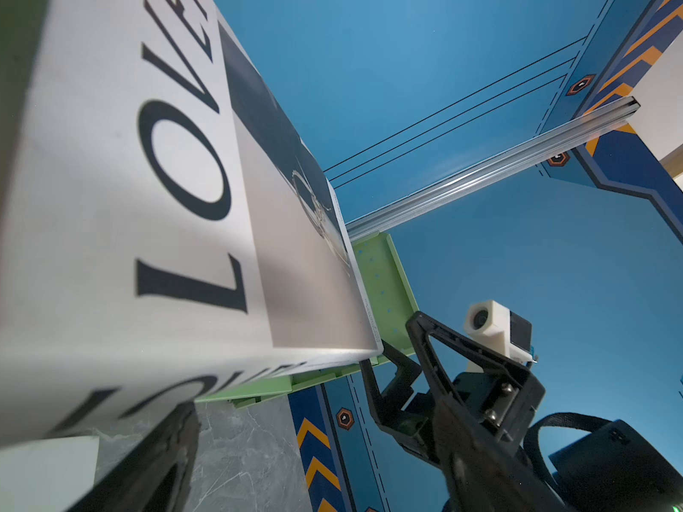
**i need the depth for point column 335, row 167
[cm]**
54.7 centimeters.

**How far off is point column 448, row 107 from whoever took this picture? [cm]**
50.3 centimeters.

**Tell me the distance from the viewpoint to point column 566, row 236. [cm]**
68.0 centimeters.

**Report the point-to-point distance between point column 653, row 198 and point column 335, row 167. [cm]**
66.8 centimeters.

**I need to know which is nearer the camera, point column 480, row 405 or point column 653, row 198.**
Point column 480, row 405.

